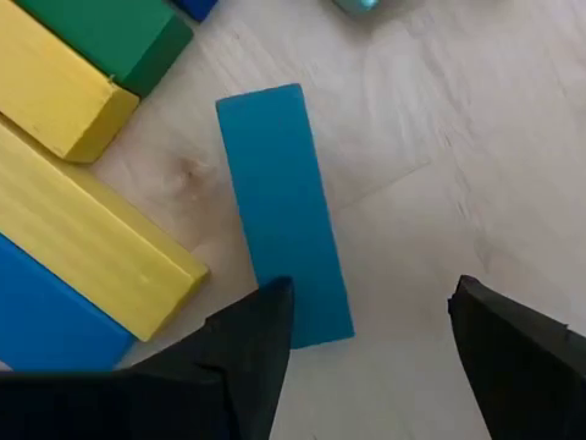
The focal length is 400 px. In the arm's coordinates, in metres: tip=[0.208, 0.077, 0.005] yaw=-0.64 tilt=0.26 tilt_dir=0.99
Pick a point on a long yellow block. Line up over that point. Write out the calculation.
Long yellow block: pixel (37, 196)
Where the gripper would land: (373, 274)
Error right in the image ≈ -0.093 m
Error up in the image ≈ 0.026 m
Image right, in the arm's axes = (cos(yaw), sin(yaw)) = (cos(-0.64), sin(-0.64)) = (0.802, -0.597)
Image up, in the arm's axes = (-sin(yaw), cos(yaw)) = (0.597, 0.802)
Move = error right × image right + error up × image up = -0.093 × (0.802, -0.597) + 0.026 × (0.597, 0.802) = (-0.059, 0.076) m
Target = tip + move = (0.208, 0.077) + (-0.059, 0.076) = (0.149, 0.153) m
Length of the move = √((-0.059)² + 0.076²) = 0.096 m
Already lined up (within 0.02 m)? 0.096 ≥ 0.02, so no
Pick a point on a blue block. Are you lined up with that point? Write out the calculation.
Blue block: pixel (15, 309)
Where the gripper would land: (373, 274)
Error right in the image ≈ -0.102 m
Error up in the image ≈ -0.006 m
Image right, in the arm's axes = (cos(yaw), sin(yaw)) = (cos(-0.64), sin(-0.64)) = (0.802, -0.597)
Image up, in the arm's axes = (-sin(yaw), cos(yaw)) = (0.597, 0.802)
Move = error right × image right + error up × image up = -0.102 × (0.802, -0.597) + (-0.006) × (0.597, 0.802) = (-0.085, 0.056) m
Target = tip + move = (0.208, 0.077) + (-0.085, 0.056) = (0.123, 0.133) m
Length of the move = √((-0.085)² + 0.056²) = 0.102 m
Lined up (within 0.02 m)? 0.102 ≥ 0.02, so no
